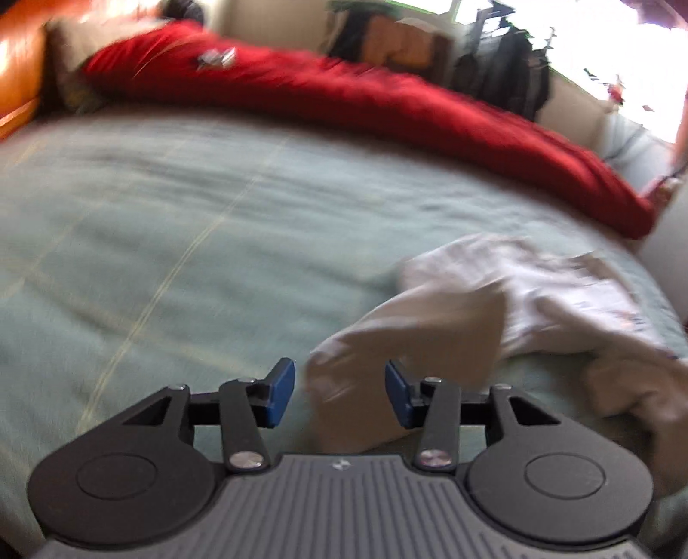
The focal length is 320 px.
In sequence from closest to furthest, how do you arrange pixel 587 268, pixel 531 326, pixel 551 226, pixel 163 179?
pixel 531 326
pixel 163 179
pixel 587 268
pixel 551 226

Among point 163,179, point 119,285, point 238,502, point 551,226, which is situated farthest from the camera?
point 551,226

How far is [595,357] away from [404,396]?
0.309 metres

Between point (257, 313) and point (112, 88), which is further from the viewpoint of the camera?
point (112, 88)

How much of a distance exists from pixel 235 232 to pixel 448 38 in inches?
85.78

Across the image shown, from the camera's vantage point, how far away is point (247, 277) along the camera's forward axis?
9.85 inches

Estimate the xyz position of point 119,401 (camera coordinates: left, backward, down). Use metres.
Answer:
(0.136, -0.153, 0.069)

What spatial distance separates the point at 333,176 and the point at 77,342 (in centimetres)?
35.8

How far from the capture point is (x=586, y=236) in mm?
564

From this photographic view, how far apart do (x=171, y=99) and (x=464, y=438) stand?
800 mm

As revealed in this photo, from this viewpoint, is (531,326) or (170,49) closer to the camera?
(531,326)

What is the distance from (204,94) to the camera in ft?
1.823

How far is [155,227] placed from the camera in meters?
0.265

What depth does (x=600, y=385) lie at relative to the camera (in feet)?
0.803

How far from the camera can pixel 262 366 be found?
200 millimetres

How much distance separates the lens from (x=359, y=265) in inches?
11.57

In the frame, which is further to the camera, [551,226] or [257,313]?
[551,226]

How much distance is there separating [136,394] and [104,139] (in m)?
0.466

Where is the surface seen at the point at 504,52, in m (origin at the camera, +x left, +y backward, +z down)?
(-0.832, -1.125, -1.197)

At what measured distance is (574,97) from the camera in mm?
1825

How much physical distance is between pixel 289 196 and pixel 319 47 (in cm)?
178.0

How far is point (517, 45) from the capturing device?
1.071 m

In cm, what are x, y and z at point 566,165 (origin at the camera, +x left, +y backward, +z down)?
(-59.7, -64.3, -32.6)
